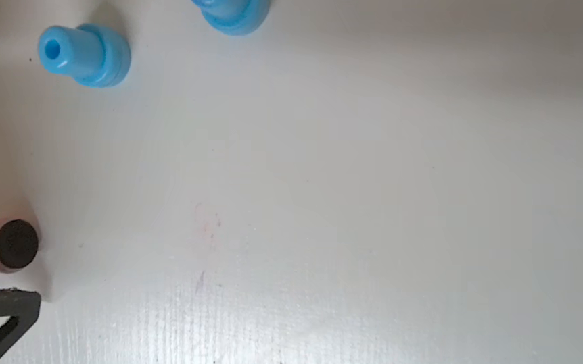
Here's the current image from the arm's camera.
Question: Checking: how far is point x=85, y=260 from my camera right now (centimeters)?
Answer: 21.7 cm

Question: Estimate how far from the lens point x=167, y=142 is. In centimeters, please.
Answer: 20.1 cm

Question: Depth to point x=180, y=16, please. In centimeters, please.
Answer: 19.1 cm

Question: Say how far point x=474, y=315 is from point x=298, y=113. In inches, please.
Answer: 3.9 in

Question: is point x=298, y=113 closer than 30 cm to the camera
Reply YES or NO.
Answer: YES

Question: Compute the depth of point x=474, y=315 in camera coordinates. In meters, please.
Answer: 0.191 m

